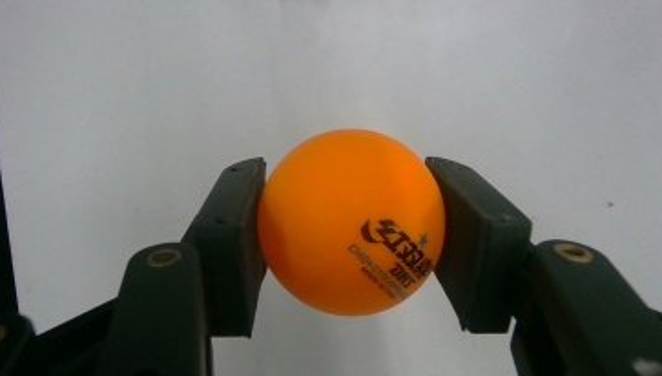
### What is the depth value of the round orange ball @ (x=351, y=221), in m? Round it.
0.08

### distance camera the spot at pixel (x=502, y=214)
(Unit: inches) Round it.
3

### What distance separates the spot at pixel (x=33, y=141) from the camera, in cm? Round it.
20

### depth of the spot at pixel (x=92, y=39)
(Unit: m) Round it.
0.20

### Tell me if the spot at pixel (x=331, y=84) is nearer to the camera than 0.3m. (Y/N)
Y.

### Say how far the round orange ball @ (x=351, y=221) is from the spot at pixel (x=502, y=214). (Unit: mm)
30

